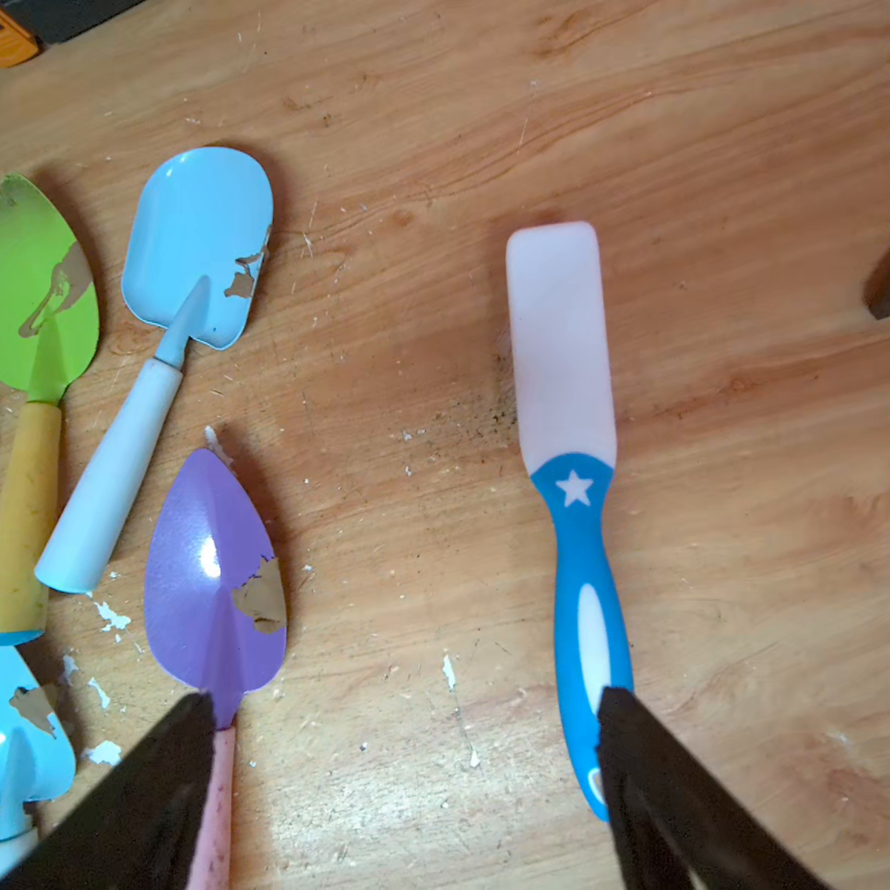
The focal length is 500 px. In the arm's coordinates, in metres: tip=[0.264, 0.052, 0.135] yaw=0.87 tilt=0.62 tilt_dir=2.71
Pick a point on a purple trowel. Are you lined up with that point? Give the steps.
Purple trowel: at (213, 569)
Where the gripper would land if lowered vertically: (464, 600)
Error right in the image ~ -0.113 m
Error up in the image ~ 0.010 m
Image right, in the arm's axes = (cos(yaw), sin(yaw)) = (cos(0.87), sin(0.87)) = (0.645, 0.764)
Image up, in the arm's axes = (-sin(yaw), cos(yaw)) = (-0.764, 0.645)
Move = error right * image right + error up * image up = -0.113 * (0.645, 0.764) + 0.010 * (-0.764, 0.645) = (-0.081, -0.080) m
Goal = tip + move = (0.264, 0.052) + (-0.081, -0.080) = (0.183, -0.028) m
Distance to move = sqrt((-0.081)**2 + (-0.080)**2) = 0.114 m
Lined up (within 0.02 m)? 0.114 >= 0.02, so no
